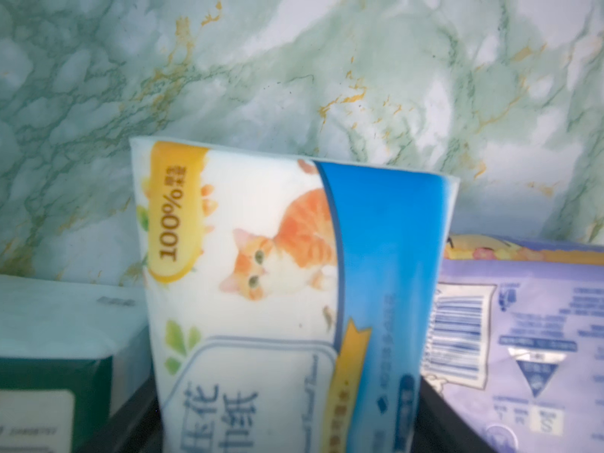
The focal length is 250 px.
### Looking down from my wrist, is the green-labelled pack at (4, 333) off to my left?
yes

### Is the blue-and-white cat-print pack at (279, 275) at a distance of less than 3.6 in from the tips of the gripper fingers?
yes

